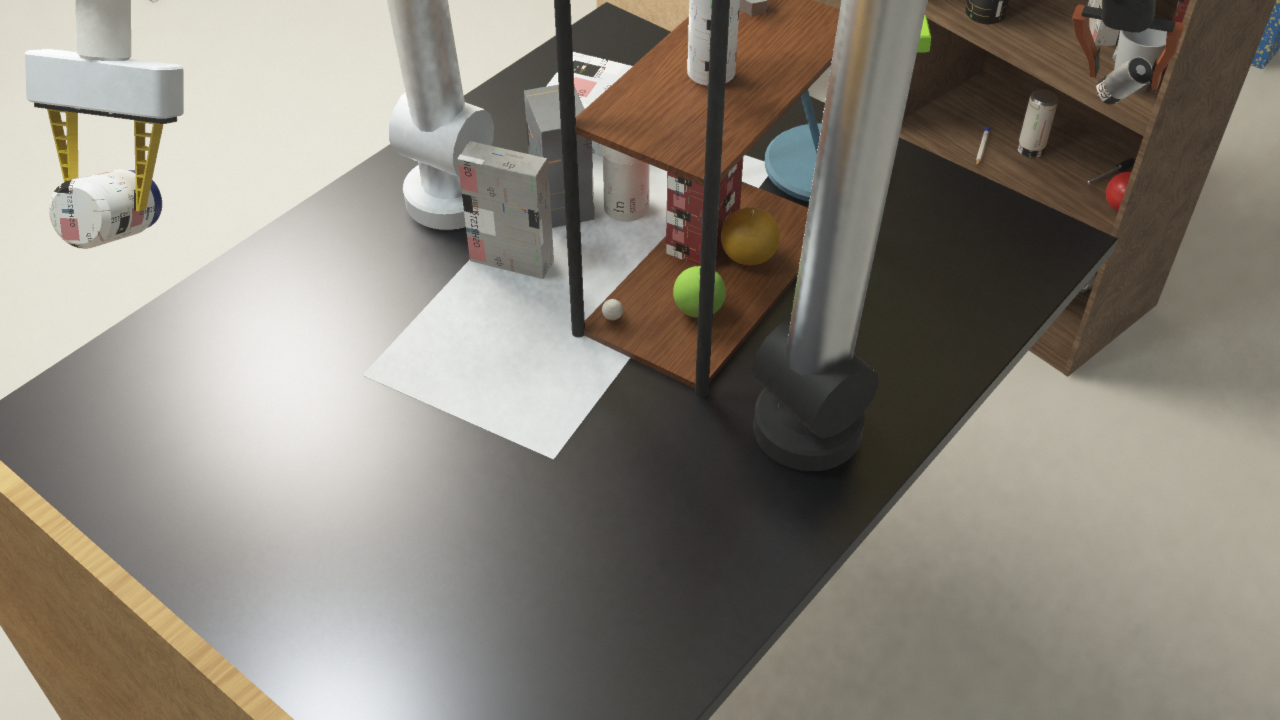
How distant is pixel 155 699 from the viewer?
1.31m

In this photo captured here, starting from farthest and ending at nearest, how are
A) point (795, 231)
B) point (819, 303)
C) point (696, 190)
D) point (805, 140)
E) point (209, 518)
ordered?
1. point (805, 140)
2. point (795, 231)
3. point (696, 190)
4. point (209, 518)
5. point (819, 303)

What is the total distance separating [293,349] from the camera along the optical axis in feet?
5.46

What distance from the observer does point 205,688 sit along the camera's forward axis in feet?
3.64

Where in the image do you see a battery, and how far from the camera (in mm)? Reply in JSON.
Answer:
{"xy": [1124, 80], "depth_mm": 1508}

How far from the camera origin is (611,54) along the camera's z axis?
2.09 meters

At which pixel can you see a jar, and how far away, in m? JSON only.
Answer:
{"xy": [101, 209], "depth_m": 1.237}

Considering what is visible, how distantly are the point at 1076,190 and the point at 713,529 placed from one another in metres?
1.47

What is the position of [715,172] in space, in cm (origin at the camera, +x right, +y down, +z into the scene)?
(7.6, -18.8, 136.0)

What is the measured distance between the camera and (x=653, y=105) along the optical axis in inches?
57.81

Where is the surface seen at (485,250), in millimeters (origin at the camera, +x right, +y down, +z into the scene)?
(-199, -141, 1745)

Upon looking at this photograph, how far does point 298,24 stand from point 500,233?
2.11m

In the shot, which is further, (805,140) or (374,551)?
(805,140)

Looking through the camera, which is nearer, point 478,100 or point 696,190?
point 696,190

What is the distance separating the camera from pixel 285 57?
345.9cm

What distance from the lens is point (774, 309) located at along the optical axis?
171.1 centimetres

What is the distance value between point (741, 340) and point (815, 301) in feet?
0.94

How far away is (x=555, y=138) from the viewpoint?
67.26 inches

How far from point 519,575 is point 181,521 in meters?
0.38
